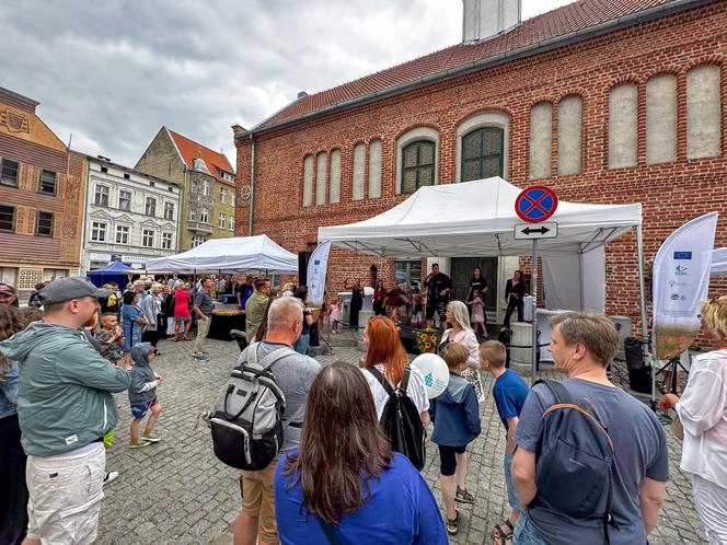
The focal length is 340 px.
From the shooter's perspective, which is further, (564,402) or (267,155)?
(267,155)

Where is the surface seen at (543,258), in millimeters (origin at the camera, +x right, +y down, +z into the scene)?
(5048, -384, 9406)

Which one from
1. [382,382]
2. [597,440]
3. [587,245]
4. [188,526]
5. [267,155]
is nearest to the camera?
[597,440]

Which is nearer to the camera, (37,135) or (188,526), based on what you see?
(188,526)

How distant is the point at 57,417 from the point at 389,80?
53.1 feet

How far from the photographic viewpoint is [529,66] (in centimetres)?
1027

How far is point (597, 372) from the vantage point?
1539 mm

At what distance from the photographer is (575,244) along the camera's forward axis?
331 inches

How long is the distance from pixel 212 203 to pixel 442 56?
32.7 meters

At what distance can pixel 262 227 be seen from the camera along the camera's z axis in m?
15.9

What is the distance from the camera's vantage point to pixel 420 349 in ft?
22.7

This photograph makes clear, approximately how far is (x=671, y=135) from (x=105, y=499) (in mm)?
12789

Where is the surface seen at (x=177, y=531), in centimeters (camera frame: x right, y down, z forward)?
(-143, 200, 259)

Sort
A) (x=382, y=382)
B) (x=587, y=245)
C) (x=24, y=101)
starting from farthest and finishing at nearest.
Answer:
1. (x=24, y=101)
2. (x=587, y=245)
3. (x=382, y=382)

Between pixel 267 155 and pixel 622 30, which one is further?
pixel 267 155

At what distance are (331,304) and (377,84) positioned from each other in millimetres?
10063

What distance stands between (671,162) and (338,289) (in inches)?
422

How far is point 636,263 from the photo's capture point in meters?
8.73

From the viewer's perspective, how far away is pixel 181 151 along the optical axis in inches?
1455

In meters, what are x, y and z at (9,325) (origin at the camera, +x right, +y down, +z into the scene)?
(-2.42, 0.36, 2.29)

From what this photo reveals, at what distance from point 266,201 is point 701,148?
1495cm

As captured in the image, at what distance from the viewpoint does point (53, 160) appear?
25.6 m

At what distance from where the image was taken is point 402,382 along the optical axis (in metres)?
2.17
